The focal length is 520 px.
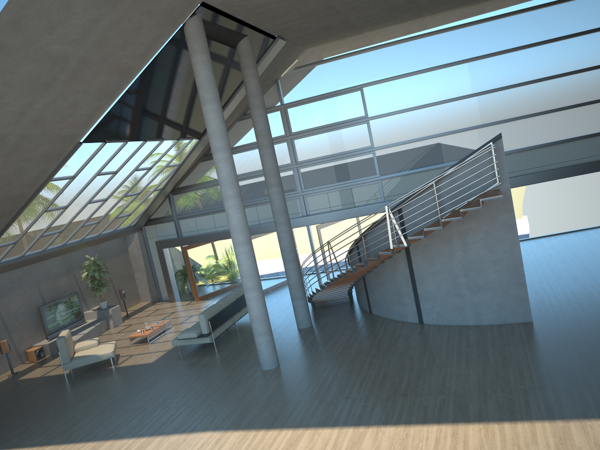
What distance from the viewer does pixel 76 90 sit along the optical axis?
917cm

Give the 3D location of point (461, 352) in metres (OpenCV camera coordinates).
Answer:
(2.87, 2.26, 9.23)

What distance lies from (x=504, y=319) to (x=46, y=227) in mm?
11071

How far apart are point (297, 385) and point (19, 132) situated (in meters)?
6.62

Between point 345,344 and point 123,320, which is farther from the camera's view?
point 123,320

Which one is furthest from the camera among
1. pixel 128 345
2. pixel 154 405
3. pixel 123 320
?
pixel 123 320

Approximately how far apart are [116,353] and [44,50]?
861 centimetres

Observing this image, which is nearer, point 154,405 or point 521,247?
point 154,405

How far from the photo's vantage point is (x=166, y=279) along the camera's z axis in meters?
18.7

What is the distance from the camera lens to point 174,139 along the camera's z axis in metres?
14.1

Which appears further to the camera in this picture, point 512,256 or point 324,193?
point 324,193

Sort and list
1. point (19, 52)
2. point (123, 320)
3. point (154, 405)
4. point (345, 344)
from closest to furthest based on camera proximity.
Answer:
point (19, 52)
point (154, 405)
point (345, 344)
point (123, 320)

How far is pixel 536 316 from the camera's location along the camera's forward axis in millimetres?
10168

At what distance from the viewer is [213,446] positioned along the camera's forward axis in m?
7.76

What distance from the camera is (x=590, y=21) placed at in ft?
45.9

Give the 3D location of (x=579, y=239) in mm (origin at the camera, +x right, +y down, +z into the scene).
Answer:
(8279, 425, 15376)

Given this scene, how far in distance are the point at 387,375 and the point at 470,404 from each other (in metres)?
1.76

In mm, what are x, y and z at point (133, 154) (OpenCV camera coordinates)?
(-4173, -1774, 13055)

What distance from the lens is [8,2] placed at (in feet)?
21.5

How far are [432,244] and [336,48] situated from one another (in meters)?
8.22

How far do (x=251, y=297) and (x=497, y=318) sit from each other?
4829 mm

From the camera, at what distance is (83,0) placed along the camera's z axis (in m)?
7.42

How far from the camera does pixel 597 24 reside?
14.0 metres
